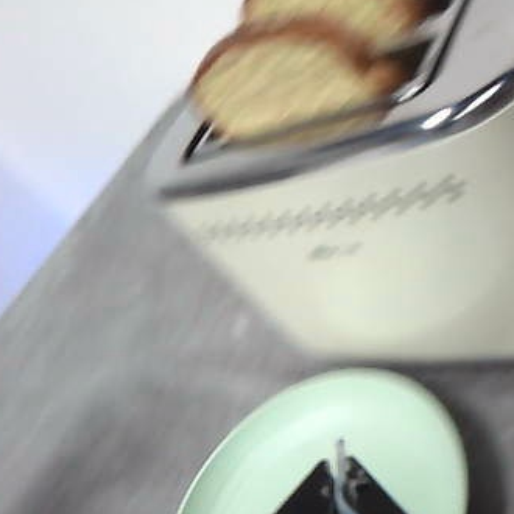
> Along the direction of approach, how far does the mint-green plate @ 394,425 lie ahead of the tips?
About 261 mm along the axis.
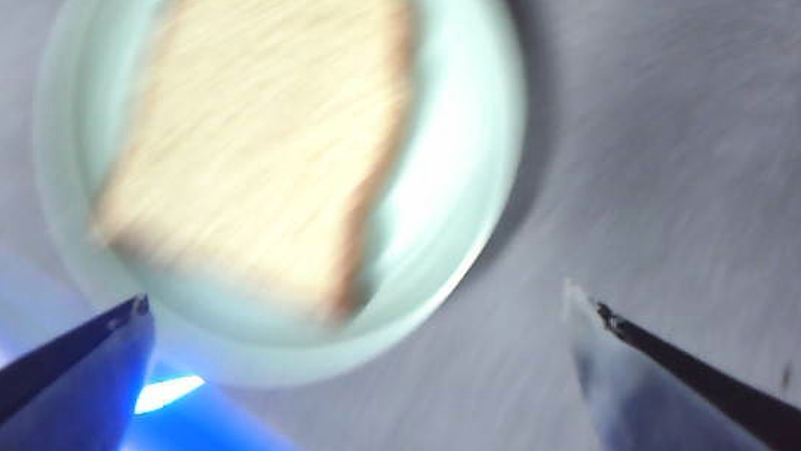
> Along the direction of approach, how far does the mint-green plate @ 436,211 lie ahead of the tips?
About 123 mm along the axis.
